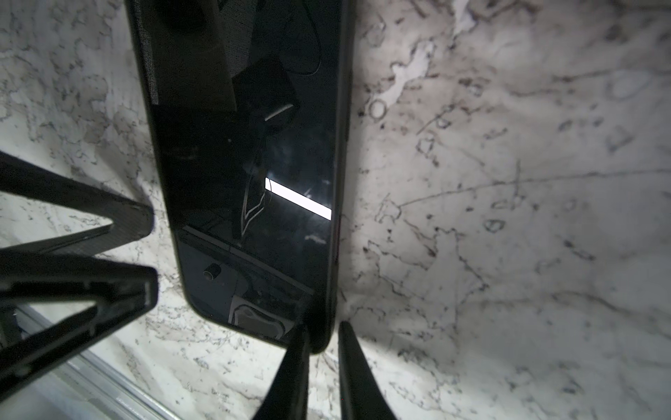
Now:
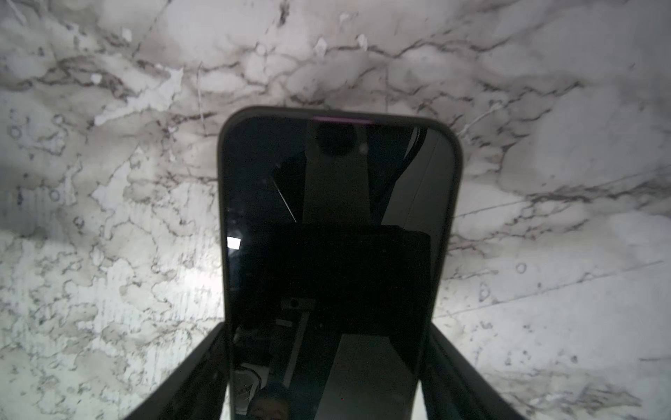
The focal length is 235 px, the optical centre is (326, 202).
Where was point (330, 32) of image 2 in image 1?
out of view
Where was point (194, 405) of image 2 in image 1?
on the gripper
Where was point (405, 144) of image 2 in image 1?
moved
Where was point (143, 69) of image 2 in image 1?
out of view
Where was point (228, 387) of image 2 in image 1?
moved
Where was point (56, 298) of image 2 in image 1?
[71, 66]
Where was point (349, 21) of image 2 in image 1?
out of view
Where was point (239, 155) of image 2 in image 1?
moved
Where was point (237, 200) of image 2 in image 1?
moved
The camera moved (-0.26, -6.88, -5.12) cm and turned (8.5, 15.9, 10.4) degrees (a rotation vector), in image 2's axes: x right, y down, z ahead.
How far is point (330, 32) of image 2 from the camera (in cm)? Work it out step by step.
Match in image 1: out of view, so can't triangulate
Estimated depth ≈ 10.4 cm
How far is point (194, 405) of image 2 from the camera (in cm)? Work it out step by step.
Match in image 1: it moves with the camera, so can't triangulate
Estimated depth ≈ 7.0 cm
